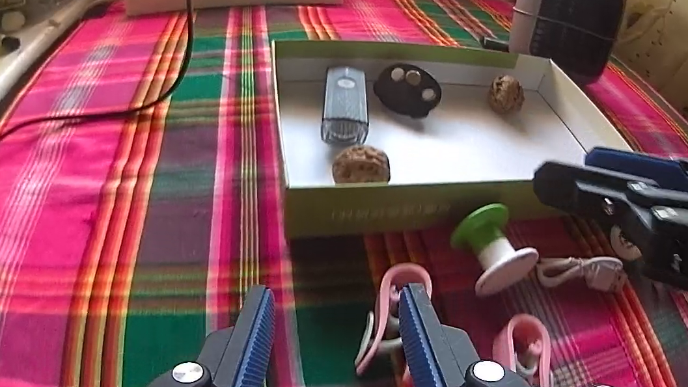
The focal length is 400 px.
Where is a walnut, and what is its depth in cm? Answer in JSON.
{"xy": [362, 163], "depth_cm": 19.8}
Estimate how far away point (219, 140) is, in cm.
23.8
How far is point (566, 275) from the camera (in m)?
0.182
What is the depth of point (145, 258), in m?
0.175
